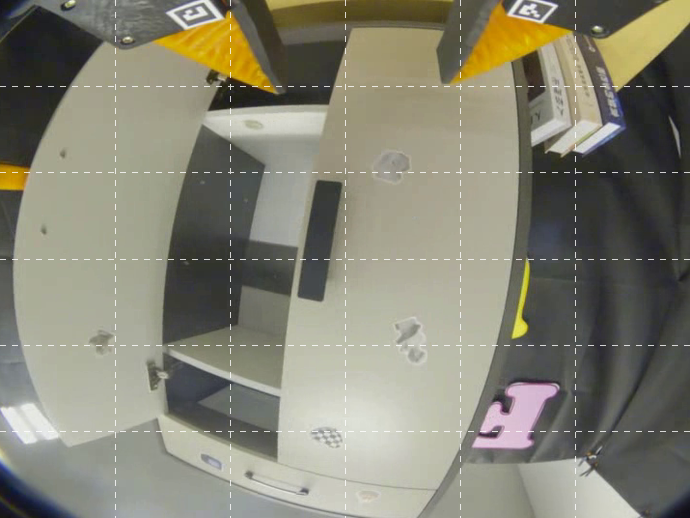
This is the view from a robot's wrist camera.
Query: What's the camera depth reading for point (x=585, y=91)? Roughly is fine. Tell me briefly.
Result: 0.32 meters or so.
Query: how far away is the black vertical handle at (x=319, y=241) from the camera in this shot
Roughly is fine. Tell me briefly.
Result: Looks like 0.35 meters.
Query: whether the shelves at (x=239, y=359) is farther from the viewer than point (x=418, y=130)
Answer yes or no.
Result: yes
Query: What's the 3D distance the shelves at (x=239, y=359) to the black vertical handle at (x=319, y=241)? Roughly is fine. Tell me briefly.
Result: Just about 0.34 meters.
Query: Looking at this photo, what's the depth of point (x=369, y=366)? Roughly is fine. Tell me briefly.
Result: Close to 0.37 meters.
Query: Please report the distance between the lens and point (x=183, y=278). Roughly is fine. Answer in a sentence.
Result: Point (x=183, y=278) sits about 0.53 meters away.
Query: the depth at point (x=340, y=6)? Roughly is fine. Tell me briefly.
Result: Estimated at 0.43 meters.
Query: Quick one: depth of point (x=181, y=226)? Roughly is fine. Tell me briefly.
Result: 0.51 meters, roughly.
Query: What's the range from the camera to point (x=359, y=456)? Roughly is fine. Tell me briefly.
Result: Roughly 0.37 meters.
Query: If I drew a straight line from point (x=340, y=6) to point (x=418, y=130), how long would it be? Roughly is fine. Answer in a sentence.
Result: It comes to 0.42 meters.
